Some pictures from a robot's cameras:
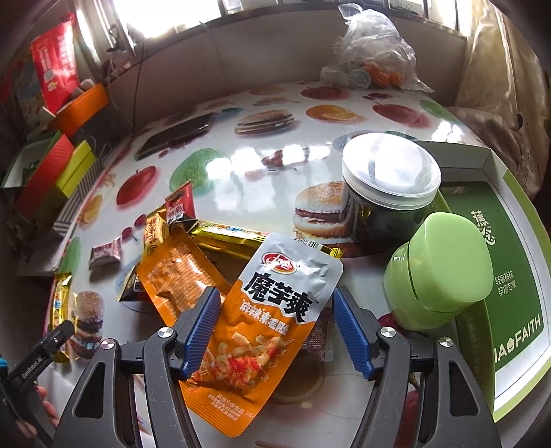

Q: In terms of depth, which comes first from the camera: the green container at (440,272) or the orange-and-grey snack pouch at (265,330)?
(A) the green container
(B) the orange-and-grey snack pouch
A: A
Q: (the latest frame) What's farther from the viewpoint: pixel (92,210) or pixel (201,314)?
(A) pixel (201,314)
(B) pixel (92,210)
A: B
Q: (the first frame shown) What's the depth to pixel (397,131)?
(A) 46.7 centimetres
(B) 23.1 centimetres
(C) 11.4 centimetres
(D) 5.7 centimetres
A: B
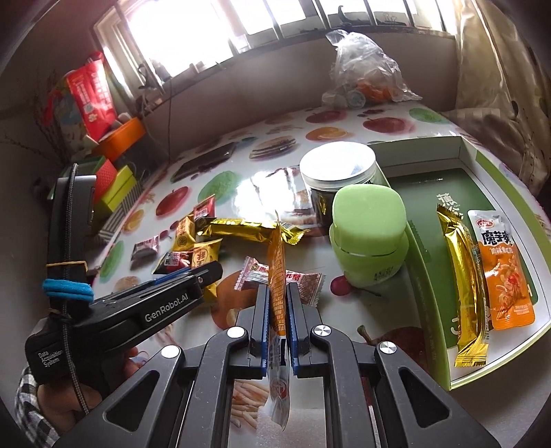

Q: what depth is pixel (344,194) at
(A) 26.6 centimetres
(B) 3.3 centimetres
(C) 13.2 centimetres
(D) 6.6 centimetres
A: C
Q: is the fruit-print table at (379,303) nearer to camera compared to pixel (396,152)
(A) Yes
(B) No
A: A
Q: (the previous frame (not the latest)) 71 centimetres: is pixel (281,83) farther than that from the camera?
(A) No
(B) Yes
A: A
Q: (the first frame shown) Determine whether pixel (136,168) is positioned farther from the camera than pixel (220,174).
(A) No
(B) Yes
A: B
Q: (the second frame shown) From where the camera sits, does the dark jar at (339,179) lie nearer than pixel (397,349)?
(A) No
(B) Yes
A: A
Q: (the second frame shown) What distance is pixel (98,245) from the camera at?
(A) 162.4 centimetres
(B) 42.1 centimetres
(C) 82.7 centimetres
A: B
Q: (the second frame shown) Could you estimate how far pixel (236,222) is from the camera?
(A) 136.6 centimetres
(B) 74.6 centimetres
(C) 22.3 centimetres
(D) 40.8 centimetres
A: C
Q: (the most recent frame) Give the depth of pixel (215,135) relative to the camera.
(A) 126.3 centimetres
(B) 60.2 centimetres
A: B
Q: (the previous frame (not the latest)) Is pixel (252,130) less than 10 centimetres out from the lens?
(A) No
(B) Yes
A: A
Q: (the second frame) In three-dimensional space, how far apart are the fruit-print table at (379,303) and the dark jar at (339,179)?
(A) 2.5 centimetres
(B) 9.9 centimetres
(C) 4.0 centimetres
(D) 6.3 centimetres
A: B
